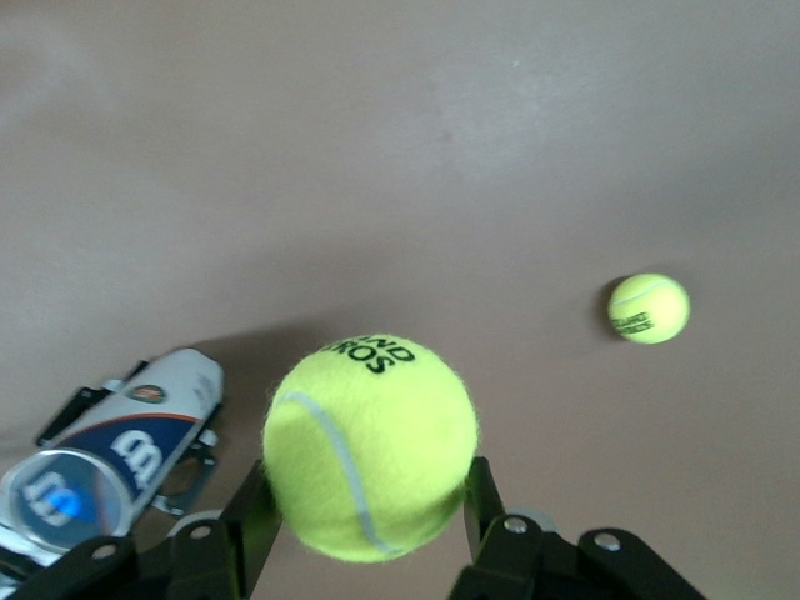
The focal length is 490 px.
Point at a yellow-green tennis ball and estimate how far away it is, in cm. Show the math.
Pixel: (370, 428)
Opposite edges: (340, 559), (395, 337)
Span in pixels = √((395 − 340)² + (559 − 337)²) = 229 px
Physical span ≈ 6.6 cm
Depth = focal length × physical span / span in pixels = 490 × 6.6 / 229 = 14.1 cm
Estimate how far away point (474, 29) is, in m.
0.435
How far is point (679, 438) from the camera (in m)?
0.536
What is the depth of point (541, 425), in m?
0.526
